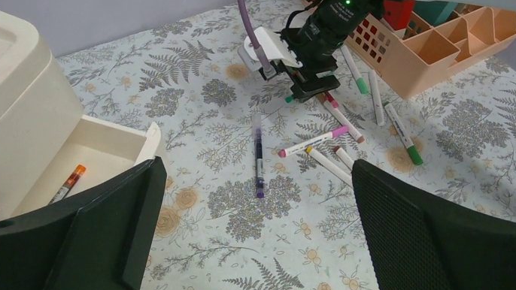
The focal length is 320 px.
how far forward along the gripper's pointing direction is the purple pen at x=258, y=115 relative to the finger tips Around 0.272 m.
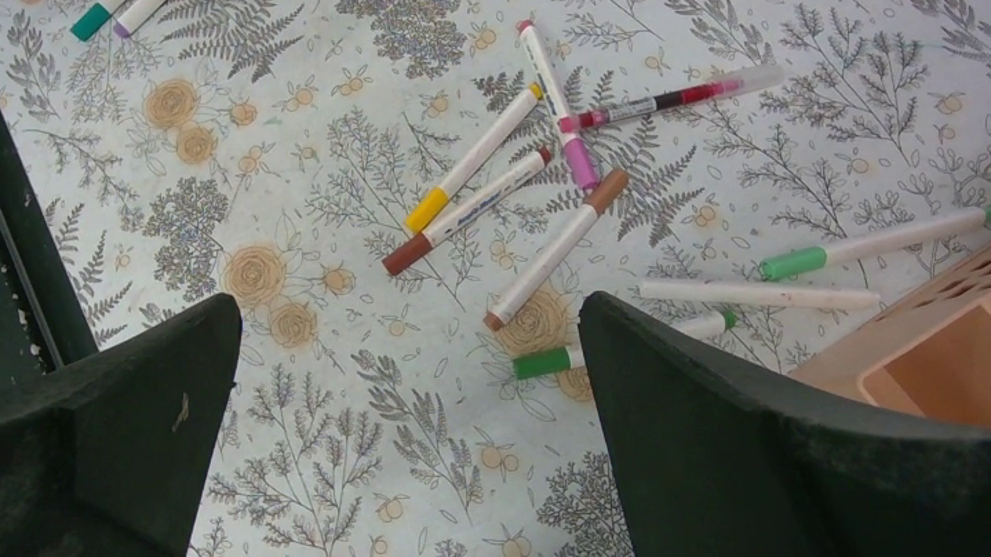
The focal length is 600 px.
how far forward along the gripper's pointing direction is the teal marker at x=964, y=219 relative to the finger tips Around 0.132 m.
